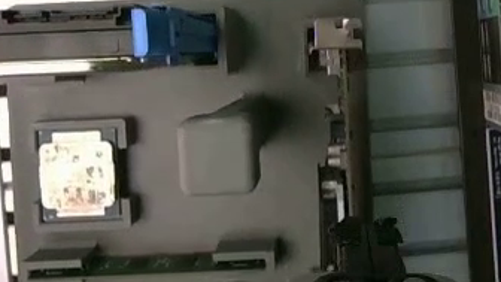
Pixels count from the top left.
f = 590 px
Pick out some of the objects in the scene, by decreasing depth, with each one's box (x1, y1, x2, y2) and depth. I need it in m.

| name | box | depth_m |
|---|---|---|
| grey plastic block | [212, 239, 277, 270] | 0.344 |
| square CPU chip | [39, 131, 116, 219] | 0.344 |
| grey plastic block | [24, 242, 98, 272] | 0.339 |
| grey plastic block | [215, 7, 248, 75] | 0.336 |
| grey plastic block | [177, 97, 264, 195] | 0.218 |

